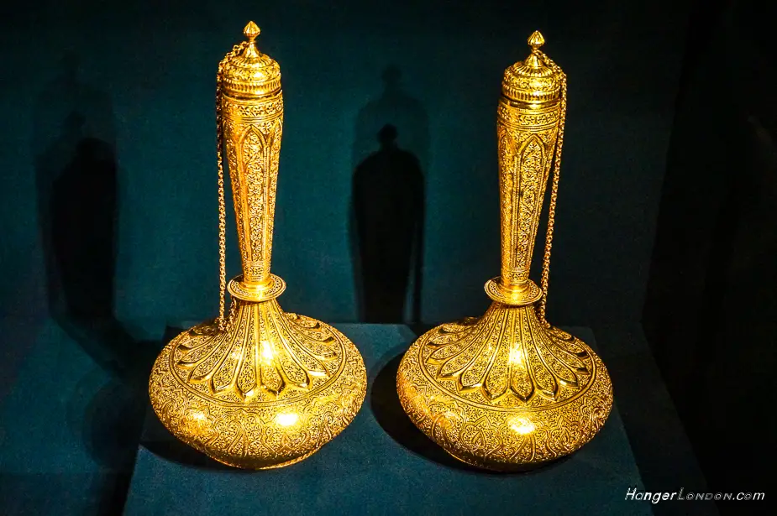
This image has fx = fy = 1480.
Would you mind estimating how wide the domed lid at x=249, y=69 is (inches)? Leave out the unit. 1.4
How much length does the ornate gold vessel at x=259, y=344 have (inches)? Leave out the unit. 11.5
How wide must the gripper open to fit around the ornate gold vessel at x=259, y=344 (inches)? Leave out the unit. 4.5
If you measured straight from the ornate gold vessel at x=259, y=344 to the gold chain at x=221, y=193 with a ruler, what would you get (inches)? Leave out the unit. 4.3
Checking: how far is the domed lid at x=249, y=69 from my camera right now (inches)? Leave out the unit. 35.3
